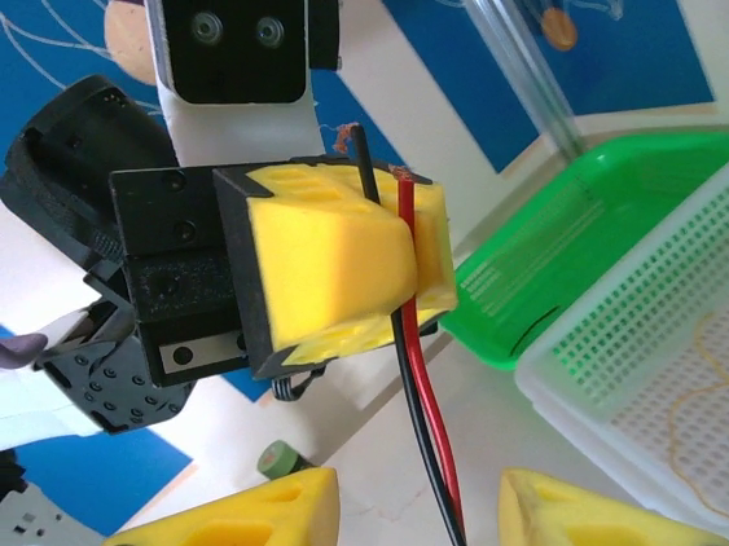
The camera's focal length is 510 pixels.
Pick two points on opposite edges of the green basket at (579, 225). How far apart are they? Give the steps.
Actual size ≈ 37.3 cm
Edges: (461, 340), (682, 133)
Size in the image = √((682 - 461)² + (340 - 133)²) = 303 px
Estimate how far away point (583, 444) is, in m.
0.38
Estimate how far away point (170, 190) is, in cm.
14.7
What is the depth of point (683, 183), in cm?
64.6
